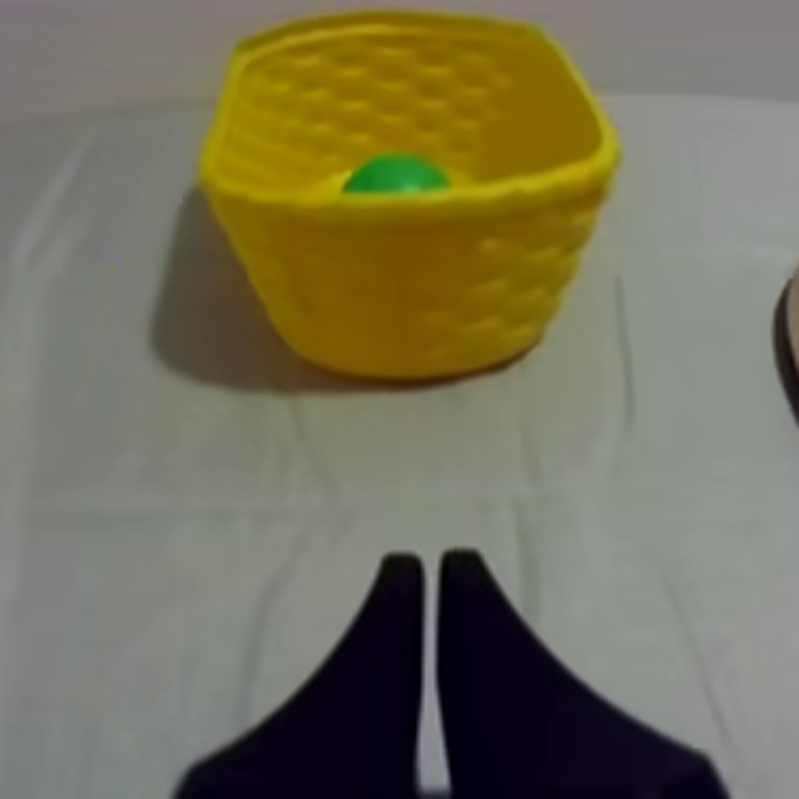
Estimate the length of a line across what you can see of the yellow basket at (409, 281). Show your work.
Physical size: about 17.1 cm
Opposite edges: (209, 195), (604, 195)
Size in the image = 604 - 209 = 395 px
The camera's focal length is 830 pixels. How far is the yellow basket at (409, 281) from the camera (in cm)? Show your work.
Distance = focal length * physical size / size in the image = 830 * 17.1 / 395 = 35.9 cm
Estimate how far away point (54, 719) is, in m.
0.28
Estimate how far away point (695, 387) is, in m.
0.41
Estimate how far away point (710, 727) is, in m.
0.28
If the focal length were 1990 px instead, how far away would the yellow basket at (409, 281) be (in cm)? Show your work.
Distance = focal length * physical size / size in the image = 1990 * 17.1 / 395 = 86.1 cm
